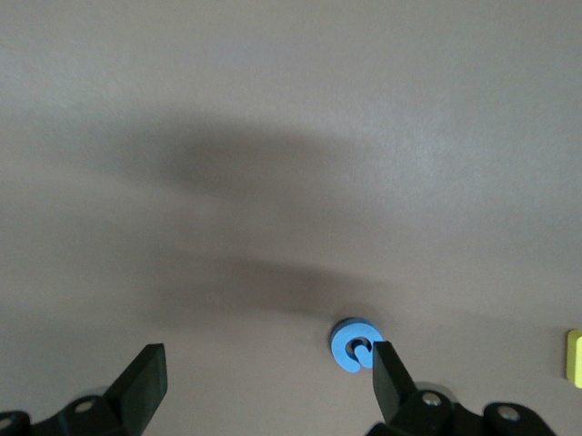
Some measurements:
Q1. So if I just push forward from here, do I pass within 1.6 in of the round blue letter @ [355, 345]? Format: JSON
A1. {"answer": false}

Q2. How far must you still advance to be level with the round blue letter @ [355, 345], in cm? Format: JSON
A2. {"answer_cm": 4.7}

